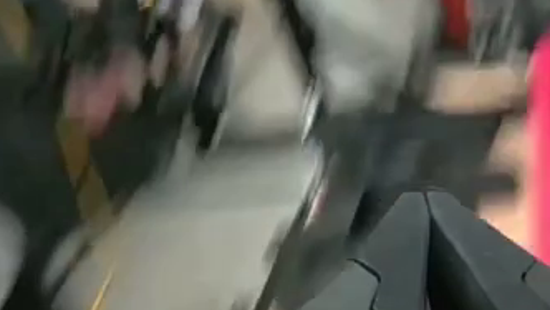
Query: In this picture, how far from the camera is point 449,184? Spell it out.
Result: twenty-six inches
Query: How far back from the lens is point 43,183? Spell it out.
Result: one hundred two inches
Query: Estimate depth: point 328,156. Spell it out.
Result: thirty-three inches
Query: Estimate, in the real 3D scene, the distance from point 328,156 to point 421,168. Spell it out.
Result: eight inches
Query: Need the farther of point 17,14 and point 421,168 from the camera.
Result: point 17,14
Query: Where along the depth axis is point 360,113, counting from the camera? Spell it out.
Result: thirty-one inches
